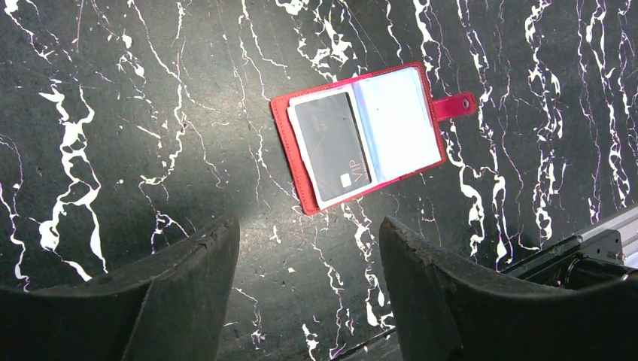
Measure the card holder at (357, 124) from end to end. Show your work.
Real span: about 17.7 cm
Opposite edges: (288, 158), (474, 100)
Span in the image = sqrt((474 - 288)^2 + (158 - 100)^2) = 195 px
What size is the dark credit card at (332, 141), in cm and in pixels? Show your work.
Real span: about 8.5 cm
Opposite edges: (320, 98), (347, 192)
Span in the image = sqrt((347 - 320)^2 + (192 - 98)^2) = 98 px
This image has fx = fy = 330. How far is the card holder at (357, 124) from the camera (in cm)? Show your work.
Depth = focal length * real span / span in the image = 330 * 17.7 / 195 = 30.0 cm
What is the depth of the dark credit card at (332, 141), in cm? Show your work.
Depth = focal length * real span / span in the image = 330 * 8.5 / 98 = 28.6 cm
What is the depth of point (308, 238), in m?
0.289
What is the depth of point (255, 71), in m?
0.265
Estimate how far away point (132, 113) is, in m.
0.236
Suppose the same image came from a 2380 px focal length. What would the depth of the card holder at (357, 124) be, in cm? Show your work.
Depth = focal length * real span / span in the image = 2380 * 17.7 / 195 = 216.0 cm
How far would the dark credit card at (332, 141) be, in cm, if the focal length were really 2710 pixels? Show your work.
Depth = focal length * real span / span in the image = 2710 * 8.5 / 98 = 235.1 cm
